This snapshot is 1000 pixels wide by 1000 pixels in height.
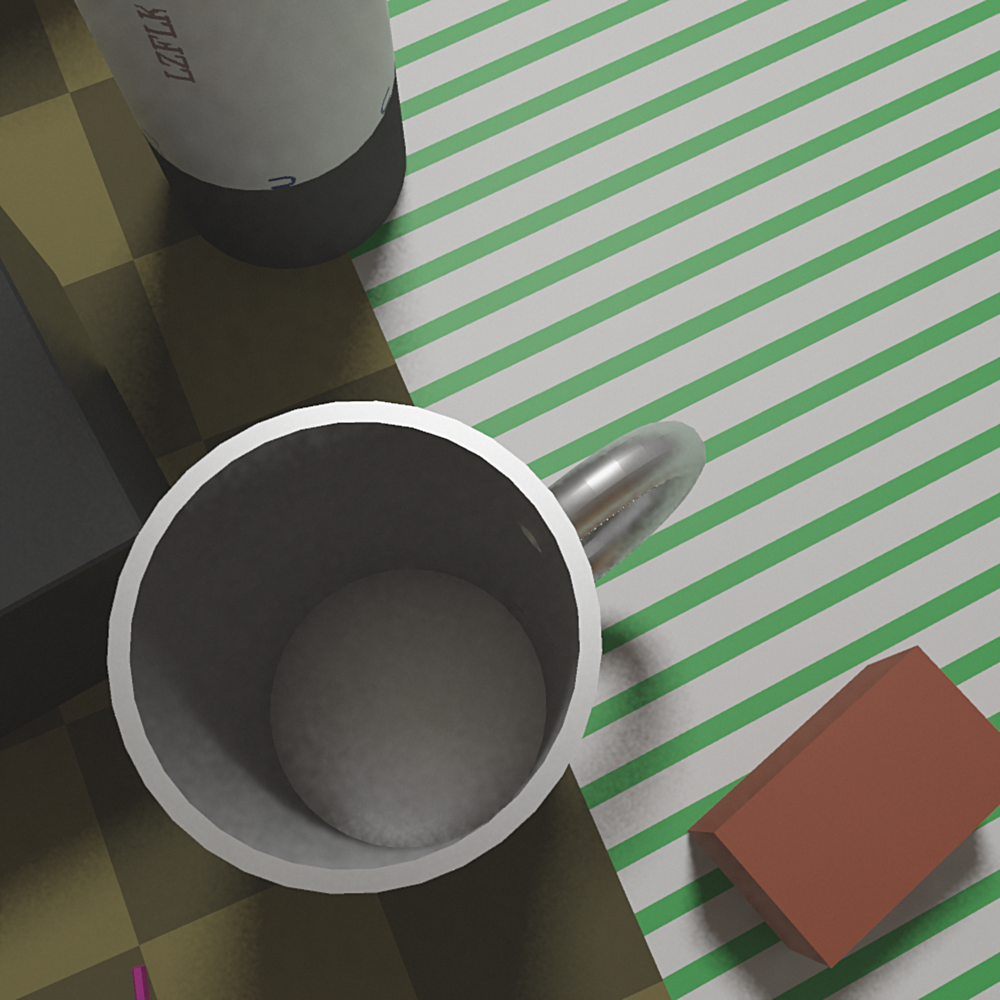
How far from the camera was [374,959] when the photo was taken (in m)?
0.265

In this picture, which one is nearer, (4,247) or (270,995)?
(4,247)

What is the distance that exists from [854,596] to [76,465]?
0.176 meters

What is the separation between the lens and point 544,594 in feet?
0.701

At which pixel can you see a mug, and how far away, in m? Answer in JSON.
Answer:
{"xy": [373, 636], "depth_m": 0.278}

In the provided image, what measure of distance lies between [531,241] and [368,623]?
105 mm

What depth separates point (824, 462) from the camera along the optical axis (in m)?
0.294

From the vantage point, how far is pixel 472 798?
0.883 ft

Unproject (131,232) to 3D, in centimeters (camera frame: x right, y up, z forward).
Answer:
(-9.3, 6.8, 30.8)

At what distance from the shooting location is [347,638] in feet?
0.912

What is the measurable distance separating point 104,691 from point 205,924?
5.7cm

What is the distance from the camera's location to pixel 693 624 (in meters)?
0.284

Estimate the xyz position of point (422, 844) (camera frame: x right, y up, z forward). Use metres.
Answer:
(-0.017, -0.075, 0.267)

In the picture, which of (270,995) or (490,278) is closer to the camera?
(270,995)

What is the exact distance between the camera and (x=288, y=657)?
10.90 inches

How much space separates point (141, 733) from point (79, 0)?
0.449 ft

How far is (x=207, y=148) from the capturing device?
25.1cm

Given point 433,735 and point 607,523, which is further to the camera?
point 433,735
